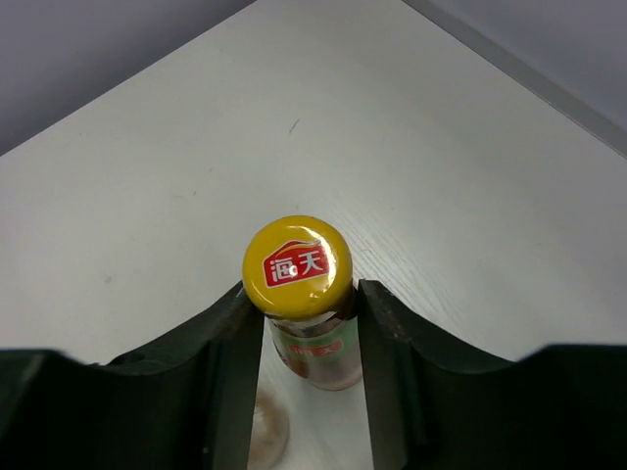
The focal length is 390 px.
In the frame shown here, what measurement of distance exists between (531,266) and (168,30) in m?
0.473

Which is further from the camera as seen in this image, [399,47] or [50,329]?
[399,47]

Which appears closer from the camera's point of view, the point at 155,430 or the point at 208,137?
the point at 155,430

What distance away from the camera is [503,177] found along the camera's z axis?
0.318 m

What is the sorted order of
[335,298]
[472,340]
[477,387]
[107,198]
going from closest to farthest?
[477,387], [335,298], [472,340], [107,198]

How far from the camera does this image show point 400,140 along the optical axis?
0.349 metres

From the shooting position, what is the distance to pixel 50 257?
35.6 centimetres

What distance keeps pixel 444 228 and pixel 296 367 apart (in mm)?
195

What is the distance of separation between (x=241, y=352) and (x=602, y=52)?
1.252 ft

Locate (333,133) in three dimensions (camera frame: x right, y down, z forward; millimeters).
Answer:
(22, -94, 364)

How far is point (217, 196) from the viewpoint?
13.99 inches

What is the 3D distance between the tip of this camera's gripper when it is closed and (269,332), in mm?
160

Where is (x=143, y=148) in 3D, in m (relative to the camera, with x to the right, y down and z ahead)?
(-0.171, -0.087, 0.394)

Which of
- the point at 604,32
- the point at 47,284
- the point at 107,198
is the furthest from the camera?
the point at 107,198

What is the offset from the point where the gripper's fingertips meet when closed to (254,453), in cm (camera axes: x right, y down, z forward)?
(-3.8, 12.8, 11.0)

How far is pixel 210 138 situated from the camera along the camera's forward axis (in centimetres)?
38.6

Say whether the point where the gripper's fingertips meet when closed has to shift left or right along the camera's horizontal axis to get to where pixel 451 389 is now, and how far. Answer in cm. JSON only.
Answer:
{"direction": "right", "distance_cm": 1.8}

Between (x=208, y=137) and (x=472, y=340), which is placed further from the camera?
(x=208, y=137)

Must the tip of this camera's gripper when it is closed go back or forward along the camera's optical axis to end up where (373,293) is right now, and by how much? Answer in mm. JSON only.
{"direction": "back", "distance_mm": 27}

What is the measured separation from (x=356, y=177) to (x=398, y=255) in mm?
80

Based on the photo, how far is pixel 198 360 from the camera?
7.1cm

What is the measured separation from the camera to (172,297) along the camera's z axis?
0.321m

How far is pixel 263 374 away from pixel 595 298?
24.3 centimetres

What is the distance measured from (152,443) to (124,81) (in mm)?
477

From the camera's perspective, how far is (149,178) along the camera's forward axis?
1.235 feet

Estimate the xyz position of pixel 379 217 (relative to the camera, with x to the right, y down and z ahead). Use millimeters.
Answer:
(58, -13, 321)

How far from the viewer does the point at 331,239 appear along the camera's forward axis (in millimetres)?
118
